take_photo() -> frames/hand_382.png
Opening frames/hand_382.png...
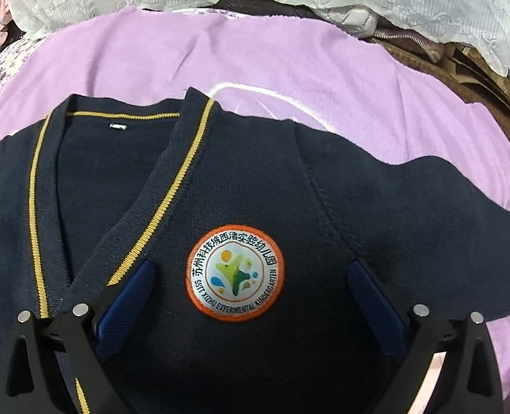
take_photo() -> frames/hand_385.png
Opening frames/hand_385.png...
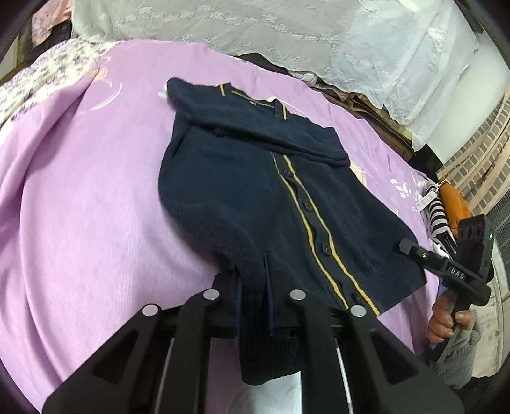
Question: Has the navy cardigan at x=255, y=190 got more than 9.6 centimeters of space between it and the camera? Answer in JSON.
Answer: {"answer": true}

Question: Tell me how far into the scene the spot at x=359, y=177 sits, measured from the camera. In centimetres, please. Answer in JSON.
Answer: {"answer_cm": 35.6}

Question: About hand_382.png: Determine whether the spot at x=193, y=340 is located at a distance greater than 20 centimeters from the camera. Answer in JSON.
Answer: {"answer": false}

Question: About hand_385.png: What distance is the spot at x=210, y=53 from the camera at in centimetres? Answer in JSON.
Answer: {"answer_cm": 41.4}

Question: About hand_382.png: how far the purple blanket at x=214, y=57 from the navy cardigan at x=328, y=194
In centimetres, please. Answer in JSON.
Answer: {"answer_cm": 18.1}

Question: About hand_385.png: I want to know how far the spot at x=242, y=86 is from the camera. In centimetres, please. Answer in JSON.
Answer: {"answer_cm": 40.2}

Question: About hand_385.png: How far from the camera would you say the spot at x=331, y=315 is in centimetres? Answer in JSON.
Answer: {"answer_cm": 6.6}

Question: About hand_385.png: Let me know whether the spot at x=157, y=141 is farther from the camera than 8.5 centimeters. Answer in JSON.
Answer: {"answer": true}

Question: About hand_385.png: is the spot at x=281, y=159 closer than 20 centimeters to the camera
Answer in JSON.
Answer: {"answer": false}

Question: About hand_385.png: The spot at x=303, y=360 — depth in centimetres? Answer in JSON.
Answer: {"answer_cm": 4.6}

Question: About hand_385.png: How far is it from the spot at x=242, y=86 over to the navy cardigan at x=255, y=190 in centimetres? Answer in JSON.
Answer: {"answer_cm": 34.0}

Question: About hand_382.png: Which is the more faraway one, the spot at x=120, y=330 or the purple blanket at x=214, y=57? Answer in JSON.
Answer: {"answer": "purple blanket at x=214, y=57"}

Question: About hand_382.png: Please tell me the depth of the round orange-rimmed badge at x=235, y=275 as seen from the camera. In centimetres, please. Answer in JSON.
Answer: {"answer_cm": 11.3}

